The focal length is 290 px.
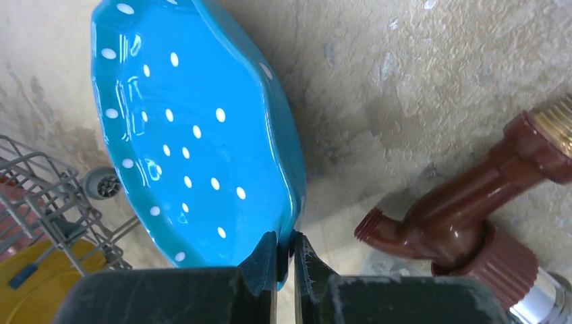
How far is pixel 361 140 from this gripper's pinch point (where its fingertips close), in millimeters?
62

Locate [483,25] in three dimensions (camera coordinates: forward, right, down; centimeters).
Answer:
(10.3, 6.9, -5.0)

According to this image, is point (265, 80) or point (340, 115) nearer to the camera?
point (265, 80)

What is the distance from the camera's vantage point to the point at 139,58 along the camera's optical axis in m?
0.19

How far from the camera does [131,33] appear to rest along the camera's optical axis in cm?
17.8

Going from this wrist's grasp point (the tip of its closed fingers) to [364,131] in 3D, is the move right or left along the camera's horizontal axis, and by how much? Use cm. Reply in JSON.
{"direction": "right", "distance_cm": 3.9}

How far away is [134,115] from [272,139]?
0.14 m

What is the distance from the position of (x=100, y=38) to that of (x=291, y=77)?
128 mm

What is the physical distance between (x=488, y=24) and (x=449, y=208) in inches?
2.78

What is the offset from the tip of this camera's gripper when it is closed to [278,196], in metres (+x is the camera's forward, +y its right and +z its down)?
(0.012, -0.005, -0.020)

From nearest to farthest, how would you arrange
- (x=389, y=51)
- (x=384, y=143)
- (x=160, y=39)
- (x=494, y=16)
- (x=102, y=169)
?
(x=494, y=16) < (x=389, y=51) < (x=384, y=143) < (x=160, y=39) < (x=102, y=169)

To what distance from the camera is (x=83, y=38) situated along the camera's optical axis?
0.23 meters

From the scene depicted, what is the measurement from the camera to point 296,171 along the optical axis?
13.4 cm

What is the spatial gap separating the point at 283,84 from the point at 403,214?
3.82 inches

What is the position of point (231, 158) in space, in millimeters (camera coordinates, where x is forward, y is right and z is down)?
(177, -36, -4)

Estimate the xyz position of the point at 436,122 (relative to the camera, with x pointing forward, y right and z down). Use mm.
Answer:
(128, 64, -19)

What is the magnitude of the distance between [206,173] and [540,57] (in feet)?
0.58

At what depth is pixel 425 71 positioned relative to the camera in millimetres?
120

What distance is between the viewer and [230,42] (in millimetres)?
119

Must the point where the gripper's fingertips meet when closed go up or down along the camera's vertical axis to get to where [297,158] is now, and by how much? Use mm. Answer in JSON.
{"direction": "up", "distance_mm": 39}

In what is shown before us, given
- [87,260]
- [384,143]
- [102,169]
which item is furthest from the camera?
[87,260]

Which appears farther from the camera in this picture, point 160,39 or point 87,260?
point 87,260

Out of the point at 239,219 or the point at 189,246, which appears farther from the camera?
the point at 189,246

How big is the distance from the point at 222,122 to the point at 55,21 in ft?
0.64

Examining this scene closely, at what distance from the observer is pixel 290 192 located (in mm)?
128

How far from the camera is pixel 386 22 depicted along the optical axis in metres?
0.12

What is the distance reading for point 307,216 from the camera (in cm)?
20.2
